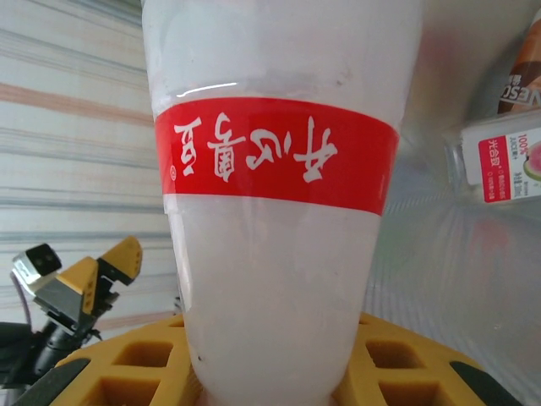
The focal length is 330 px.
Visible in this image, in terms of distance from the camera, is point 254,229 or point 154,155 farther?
point 154,155

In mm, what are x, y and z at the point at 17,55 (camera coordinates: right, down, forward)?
(-511, -296, 673)

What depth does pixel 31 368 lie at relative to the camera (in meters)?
0.437

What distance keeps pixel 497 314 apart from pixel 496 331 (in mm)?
15

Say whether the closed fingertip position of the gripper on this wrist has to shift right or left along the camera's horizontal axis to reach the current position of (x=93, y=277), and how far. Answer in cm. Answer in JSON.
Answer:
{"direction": "left", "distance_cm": 20.8}

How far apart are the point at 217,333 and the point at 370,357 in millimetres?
31

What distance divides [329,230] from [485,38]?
324 mm

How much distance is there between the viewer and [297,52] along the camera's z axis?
0.051 metres

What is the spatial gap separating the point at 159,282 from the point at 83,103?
0.487m

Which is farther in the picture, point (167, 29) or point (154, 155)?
point (154, 155)

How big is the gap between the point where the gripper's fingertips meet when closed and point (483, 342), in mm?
294

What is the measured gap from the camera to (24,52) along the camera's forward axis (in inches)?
26.71

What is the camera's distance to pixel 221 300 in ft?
0.180

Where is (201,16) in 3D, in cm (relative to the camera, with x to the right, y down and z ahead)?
(-1.1, -3.0, 5.4)

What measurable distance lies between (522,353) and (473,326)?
4.1cm

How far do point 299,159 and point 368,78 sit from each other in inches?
0.71

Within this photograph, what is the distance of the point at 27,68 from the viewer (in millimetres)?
686

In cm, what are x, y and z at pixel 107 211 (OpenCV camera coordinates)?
(-39.4, 2.7, 81.2)

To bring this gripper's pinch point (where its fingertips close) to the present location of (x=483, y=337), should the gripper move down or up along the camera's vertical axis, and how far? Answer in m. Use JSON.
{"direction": "down", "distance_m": 0.089}

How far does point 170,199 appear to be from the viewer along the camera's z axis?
0.062 m

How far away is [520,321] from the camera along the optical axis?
27.2cm

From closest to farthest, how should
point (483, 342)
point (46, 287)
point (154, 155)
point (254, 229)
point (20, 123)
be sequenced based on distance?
point (254, 229)
point (483, 342)
point (46, 287)
point (20, 123)
point (154, 155)

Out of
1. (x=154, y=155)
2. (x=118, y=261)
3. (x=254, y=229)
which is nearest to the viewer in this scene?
(x=254, y=229)

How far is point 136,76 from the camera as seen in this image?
0.815 metres

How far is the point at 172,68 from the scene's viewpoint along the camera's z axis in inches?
2.29

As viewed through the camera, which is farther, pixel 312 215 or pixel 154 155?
pixel 154 155

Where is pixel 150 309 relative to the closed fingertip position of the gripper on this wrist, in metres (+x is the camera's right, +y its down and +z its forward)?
(-0.323, 0.261, 0.809)
